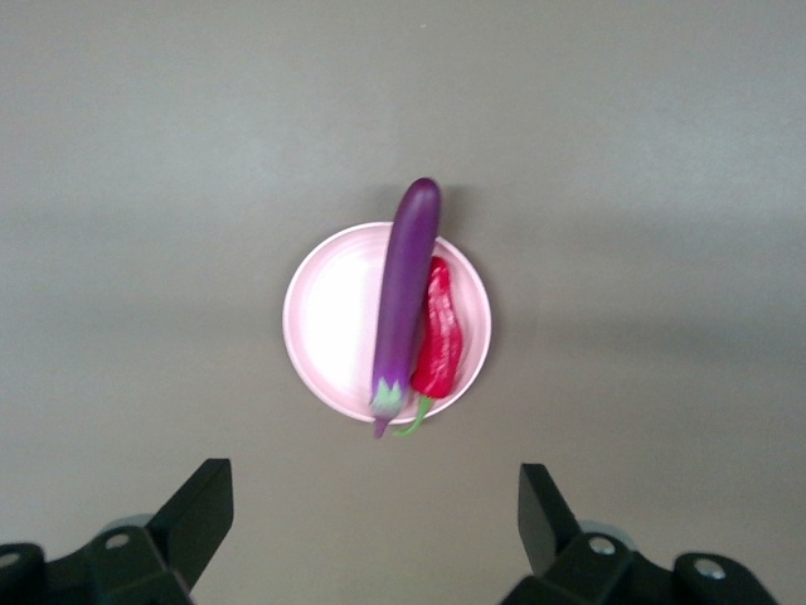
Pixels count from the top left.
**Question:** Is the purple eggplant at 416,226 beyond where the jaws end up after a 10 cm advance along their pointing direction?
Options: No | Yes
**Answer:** Yes

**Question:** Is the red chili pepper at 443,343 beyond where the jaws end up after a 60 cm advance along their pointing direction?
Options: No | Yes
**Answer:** No

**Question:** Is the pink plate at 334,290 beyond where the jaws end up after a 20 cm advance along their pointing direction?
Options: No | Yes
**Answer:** Yes

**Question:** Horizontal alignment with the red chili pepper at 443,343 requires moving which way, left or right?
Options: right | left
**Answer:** right

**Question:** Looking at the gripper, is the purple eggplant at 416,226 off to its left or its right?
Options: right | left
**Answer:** right

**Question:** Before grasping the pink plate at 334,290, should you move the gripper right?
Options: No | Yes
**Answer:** No

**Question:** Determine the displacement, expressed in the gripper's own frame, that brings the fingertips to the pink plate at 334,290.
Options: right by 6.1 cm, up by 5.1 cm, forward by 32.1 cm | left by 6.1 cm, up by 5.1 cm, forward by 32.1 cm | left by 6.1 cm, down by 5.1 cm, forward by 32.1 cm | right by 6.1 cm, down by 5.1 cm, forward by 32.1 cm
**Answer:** left by 6.1 cm, up by 5.1 cm, forward by 32.1 cm

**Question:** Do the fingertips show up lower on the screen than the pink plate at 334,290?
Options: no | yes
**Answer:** yes

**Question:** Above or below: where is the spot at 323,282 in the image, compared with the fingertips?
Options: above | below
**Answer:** above

